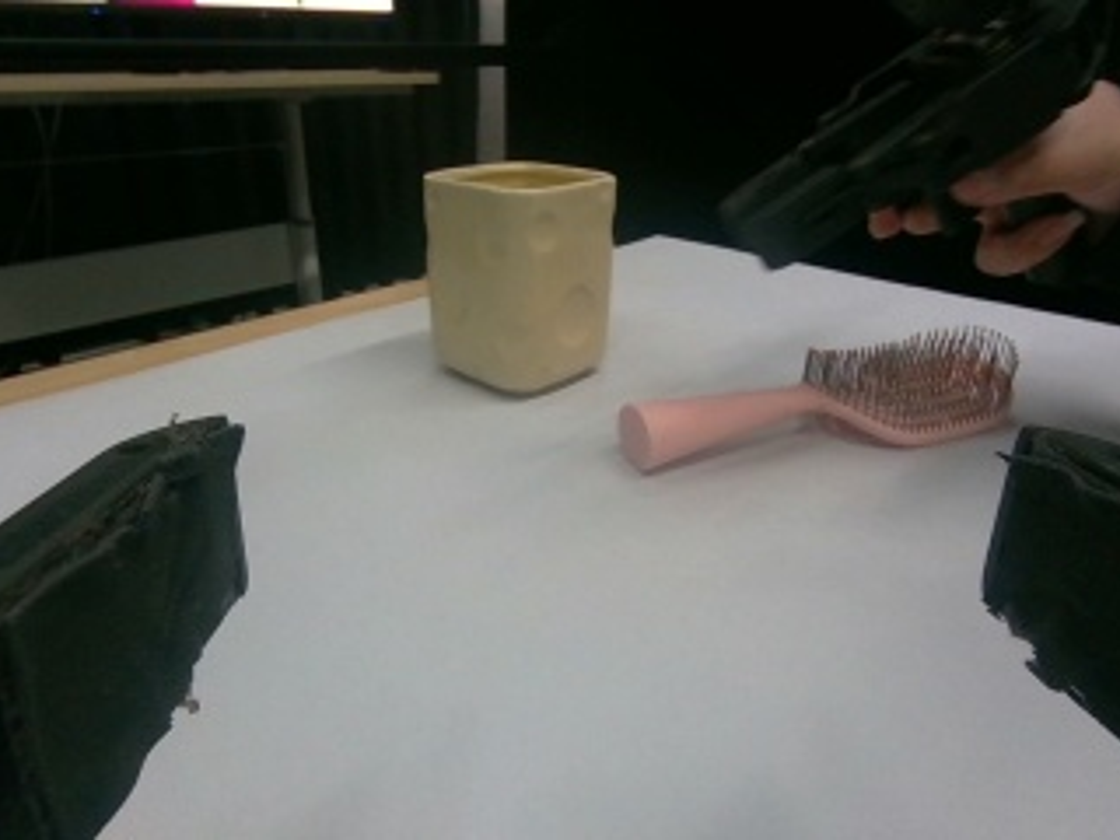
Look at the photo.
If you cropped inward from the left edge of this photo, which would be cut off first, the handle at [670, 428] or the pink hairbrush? The handle
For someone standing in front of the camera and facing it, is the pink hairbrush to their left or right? Left
